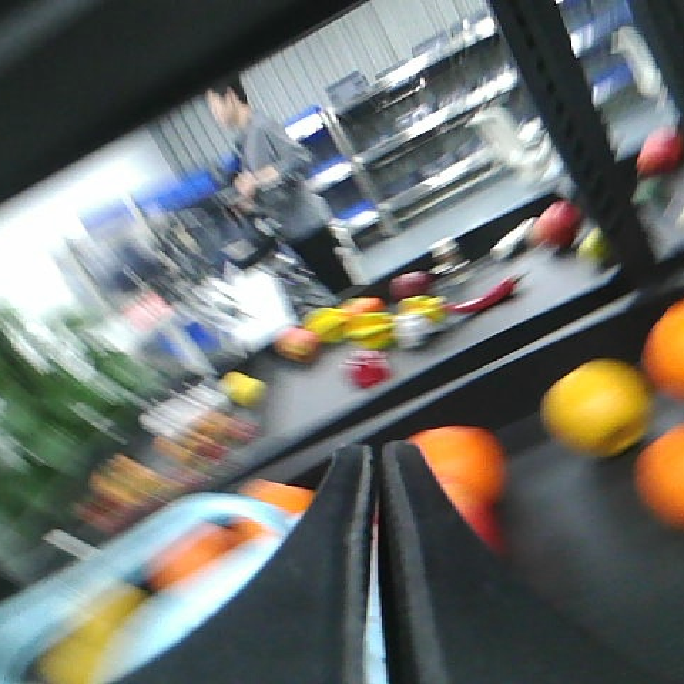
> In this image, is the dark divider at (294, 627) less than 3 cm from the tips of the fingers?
no
